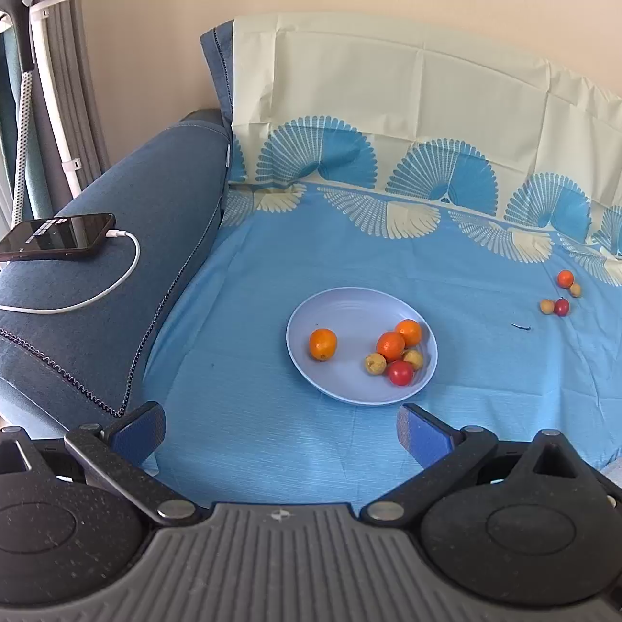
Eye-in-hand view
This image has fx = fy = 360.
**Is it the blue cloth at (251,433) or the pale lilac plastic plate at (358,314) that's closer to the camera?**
The blue cloth

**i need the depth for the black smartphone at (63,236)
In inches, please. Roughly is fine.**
Approx. 14 in

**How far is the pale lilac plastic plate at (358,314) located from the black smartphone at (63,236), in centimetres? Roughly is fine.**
Approx. 40 cm

